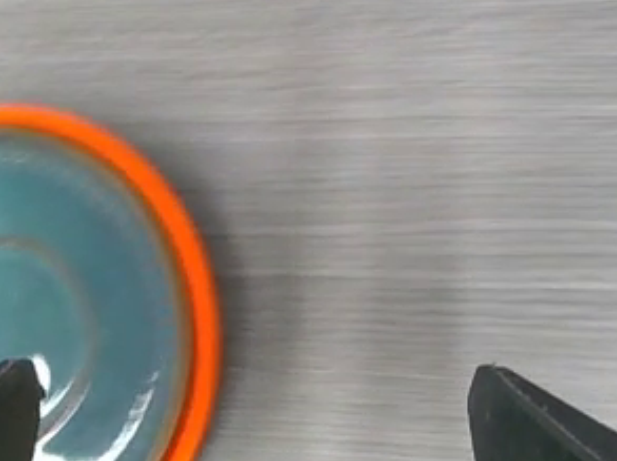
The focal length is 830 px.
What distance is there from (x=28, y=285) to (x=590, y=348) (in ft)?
0.56

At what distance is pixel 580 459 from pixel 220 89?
20.5 centimetres

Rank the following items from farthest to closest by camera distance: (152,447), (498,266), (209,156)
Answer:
1. (209,156)
2. (498,266)
3. (152,447)

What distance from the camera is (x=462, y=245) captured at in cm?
26.0

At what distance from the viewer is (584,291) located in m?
0.25

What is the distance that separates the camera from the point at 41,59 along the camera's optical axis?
29.3 cm

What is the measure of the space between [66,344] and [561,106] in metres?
0.17

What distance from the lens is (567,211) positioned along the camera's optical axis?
10.07 inches

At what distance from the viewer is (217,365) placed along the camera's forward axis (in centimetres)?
26.9

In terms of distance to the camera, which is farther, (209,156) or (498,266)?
(209,156)

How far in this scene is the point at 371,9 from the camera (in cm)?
27.3

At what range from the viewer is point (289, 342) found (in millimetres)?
267

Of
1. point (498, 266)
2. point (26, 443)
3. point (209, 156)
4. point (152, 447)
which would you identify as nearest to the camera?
point (26, 443)

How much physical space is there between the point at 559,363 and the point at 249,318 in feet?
0.32

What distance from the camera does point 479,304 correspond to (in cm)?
25.7

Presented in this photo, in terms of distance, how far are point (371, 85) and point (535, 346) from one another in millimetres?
97

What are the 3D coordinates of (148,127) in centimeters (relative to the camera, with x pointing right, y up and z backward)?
(-5.5, 3.5, -28.3)

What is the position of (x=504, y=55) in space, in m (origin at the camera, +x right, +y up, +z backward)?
(0.061, 0.054, -0.264)

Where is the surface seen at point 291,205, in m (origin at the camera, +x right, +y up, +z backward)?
(-0.006, 0.008, -0.271)

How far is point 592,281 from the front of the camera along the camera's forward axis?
0.25 metres

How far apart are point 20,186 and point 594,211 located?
17.8 cm

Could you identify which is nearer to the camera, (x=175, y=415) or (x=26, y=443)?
(x=26, y=443)
